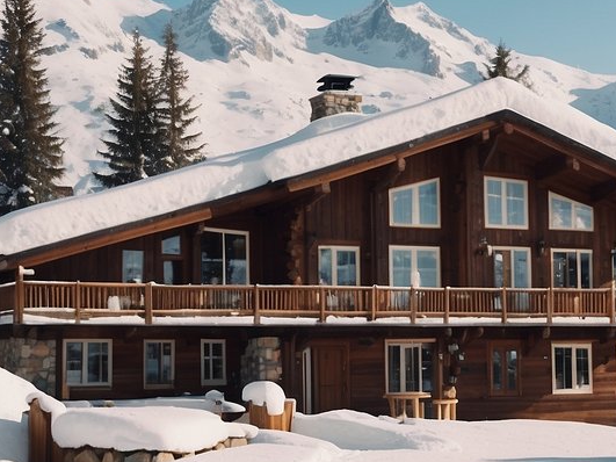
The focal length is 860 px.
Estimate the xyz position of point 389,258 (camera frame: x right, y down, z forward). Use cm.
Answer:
(247, 82, 2580)

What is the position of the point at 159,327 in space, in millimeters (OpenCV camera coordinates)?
(-3741, 2489, 22518)

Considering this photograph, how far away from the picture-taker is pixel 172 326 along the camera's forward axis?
2224 centimetres

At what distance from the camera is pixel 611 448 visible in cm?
1588

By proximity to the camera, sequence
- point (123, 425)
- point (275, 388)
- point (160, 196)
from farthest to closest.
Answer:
point (160, 196) > point (275, 388) > point (123, 425)

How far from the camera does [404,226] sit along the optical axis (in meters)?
26.0

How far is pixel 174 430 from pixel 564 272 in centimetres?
1692

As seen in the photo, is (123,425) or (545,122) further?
(545,122)

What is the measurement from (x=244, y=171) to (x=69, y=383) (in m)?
7.25

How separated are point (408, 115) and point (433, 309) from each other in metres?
5.59

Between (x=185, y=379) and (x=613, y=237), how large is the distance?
14.2m

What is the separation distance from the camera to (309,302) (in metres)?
23.5

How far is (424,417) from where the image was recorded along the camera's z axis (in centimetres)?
2254

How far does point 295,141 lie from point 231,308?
5823 mm

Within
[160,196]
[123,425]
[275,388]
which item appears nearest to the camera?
[123,425]

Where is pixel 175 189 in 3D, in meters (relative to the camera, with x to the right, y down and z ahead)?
(-3.43, -1.08, 23.39)

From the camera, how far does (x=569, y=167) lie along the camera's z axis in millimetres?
25585

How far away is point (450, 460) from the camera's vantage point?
44.7ft

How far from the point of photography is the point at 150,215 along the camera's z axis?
2289 centimetres

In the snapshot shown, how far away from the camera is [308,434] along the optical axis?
56.8 ft

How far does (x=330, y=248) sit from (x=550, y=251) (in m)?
7.13

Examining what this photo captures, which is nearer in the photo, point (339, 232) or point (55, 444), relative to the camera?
point (55, 444)

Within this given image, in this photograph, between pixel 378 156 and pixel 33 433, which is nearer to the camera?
pixel 33 433
